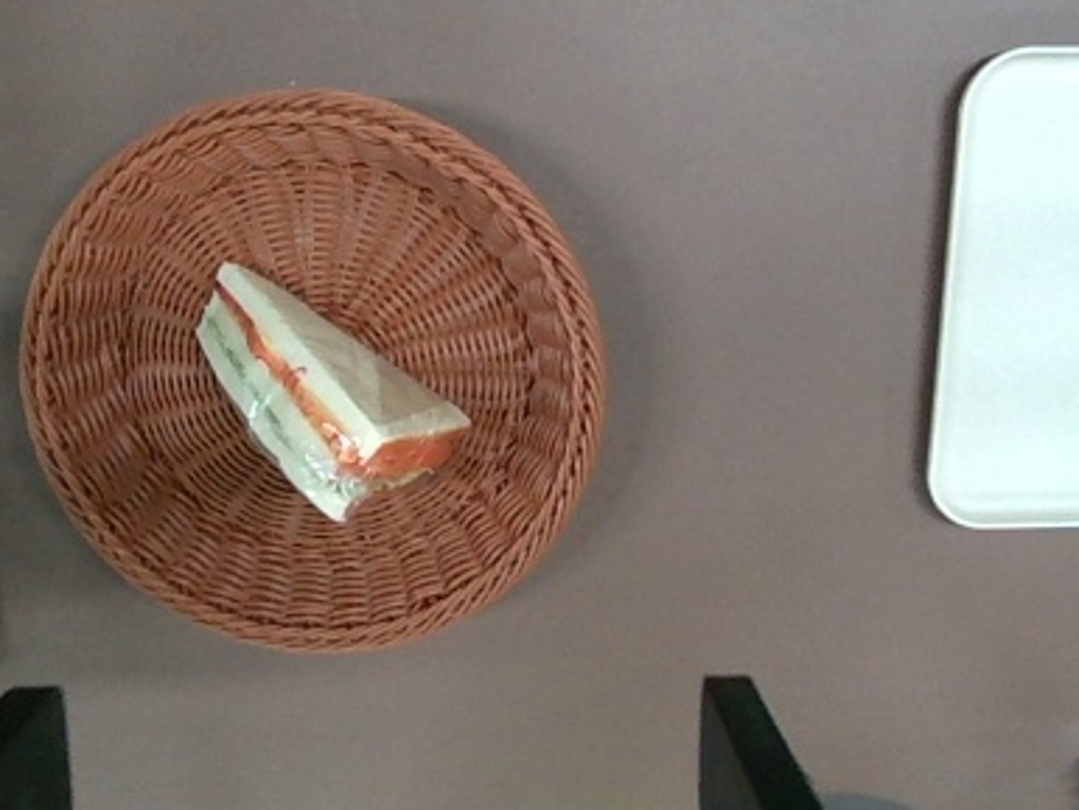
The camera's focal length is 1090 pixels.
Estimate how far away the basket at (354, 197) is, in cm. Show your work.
True size ~ 28.7 cm
Opposite edges: (23, 369), (603, 369)
Size in pixels = 603 - 23 = 580 px
Distance from the camera = focal length * true size / size in pixels = 1090 * 28.7 / 580 = 53.9 cm
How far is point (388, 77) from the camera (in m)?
0.56
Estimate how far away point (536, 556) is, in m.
0.56
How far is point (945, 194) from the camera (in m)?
0.58
